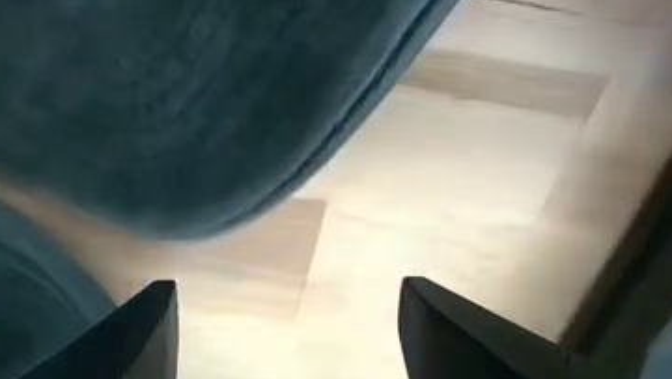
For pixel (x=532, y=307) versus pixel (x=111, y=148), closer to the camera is pixel (x=111, y=148).
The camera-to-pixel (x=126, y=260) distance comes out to 6.2 inches.
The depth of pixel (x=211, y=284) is 6.6 inches.
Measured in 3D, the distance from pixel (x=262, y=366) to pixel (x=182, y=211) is 2.5 inches.
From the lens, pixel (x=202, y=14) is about 4.9 inches away.
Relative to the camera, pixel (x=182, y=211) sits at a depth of 5.9 inches.
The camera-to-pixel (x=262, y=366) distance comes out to 7.4 inches.
